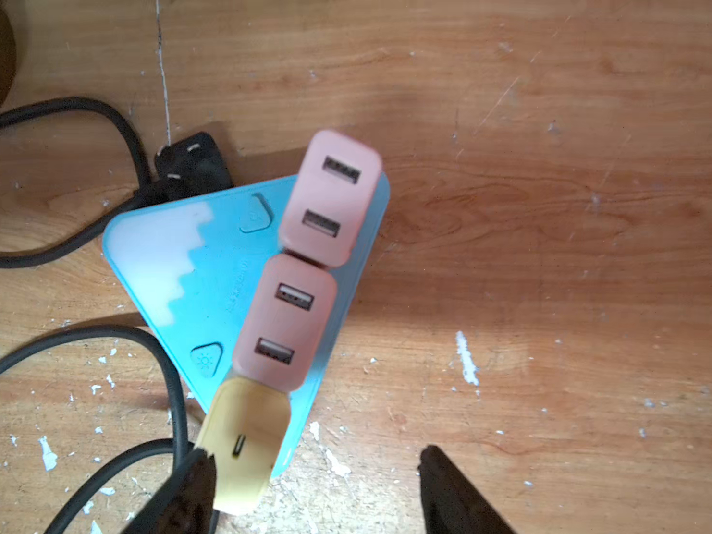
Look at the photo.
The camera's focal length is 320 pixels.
In the real world, how wide is the yellow plug at (246, 423)? No need to be exact.
26 mm

Does the pink USB plug at (342, 166) have a width larger than 50 mm? Reply YES or NO.
NO

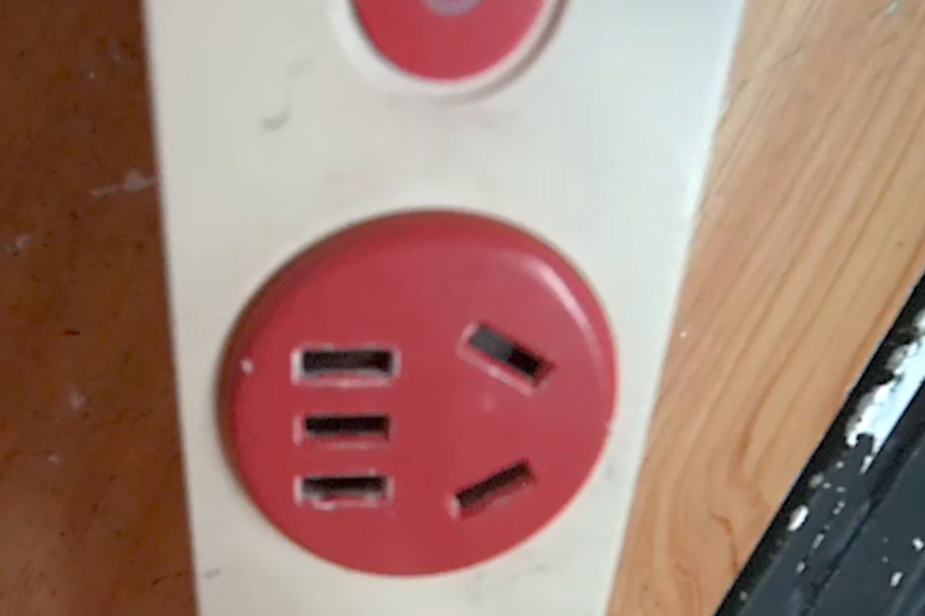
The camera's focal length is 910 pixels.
In the real world, how wide is the round socket at (419, 367)? No need to be exact.
34 mm

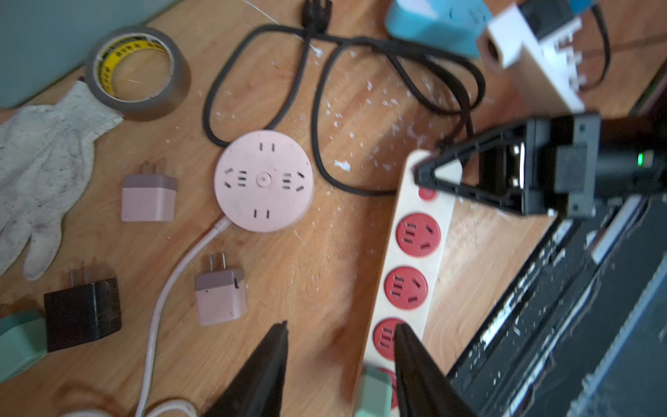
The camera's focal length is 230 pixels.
In the real world, how wide is the pink round socket hub at (262, 180)? No need to be exact.
99 mm

